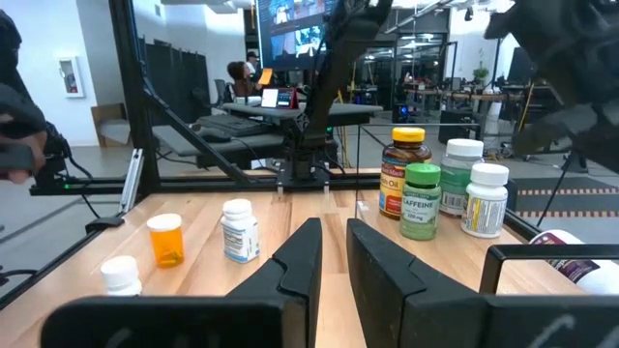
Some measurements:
The left-right offset of the white-cap bottle at pixel (486, 192) with respect to the end effector is 224 millimetres right.
Moving straight along its axis, the tool tip reaches the level of the white-cap bottle at pixel (486, 192) after 278 millimetres.
